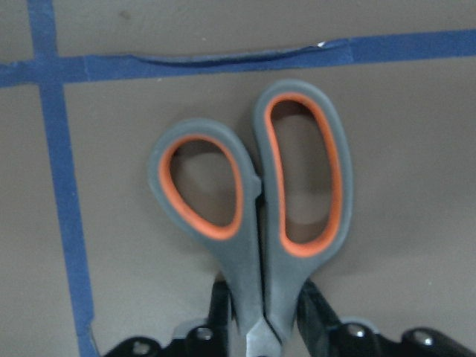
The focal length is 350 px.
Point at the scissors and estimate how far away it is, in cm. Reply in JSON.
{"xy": [265, 306], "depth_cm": 14.1}
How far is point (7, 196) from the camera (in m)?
0.146
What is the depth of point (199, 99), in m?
0.138
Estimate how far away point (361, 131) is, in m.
0.138
